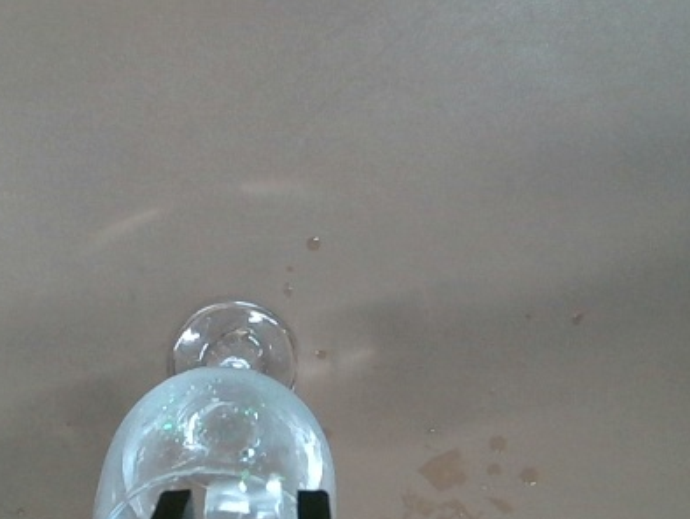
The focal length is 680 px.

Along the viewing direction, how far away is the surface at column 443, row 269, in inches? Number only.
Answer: 14.6
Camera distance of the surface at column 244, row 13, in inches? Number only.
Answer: 13.4
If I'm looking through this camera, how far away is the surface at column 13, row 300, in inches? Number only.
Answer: 13.5
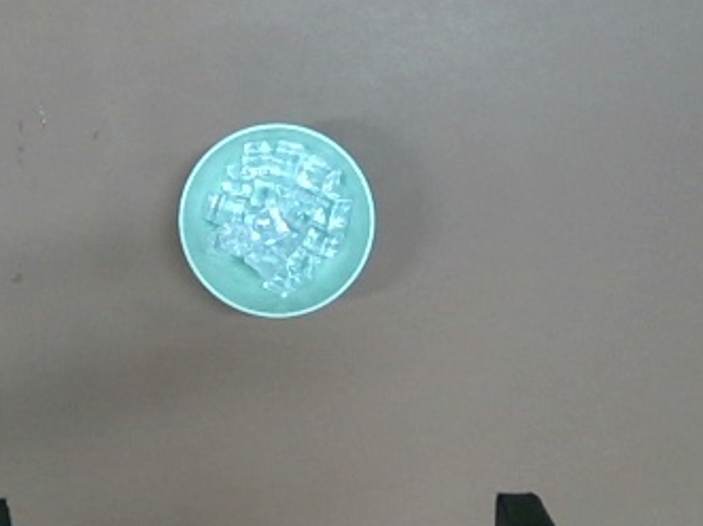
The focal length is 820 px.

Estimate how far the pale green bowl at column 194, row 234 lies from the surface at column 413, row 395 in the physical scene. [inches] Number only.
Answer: 8.3
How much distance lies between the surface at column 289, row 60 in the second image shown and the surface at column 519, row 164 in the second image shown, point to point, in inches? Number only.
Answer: 7.3
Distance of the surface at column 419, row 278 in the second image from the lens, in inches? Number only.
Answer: 24.6
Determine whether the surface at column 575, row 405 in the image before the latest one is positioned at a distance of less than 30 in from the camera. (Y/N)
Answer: Y
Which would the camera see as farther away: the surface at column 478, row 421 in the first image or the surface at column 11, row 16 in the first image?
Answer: surface at column 478, row 421 in the first image
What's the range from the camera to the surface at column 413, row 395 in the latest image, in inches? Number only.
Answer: 25.3
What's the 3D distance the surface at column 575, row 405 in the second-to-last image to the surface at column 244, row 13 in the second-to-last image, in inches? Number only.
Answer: 10.9
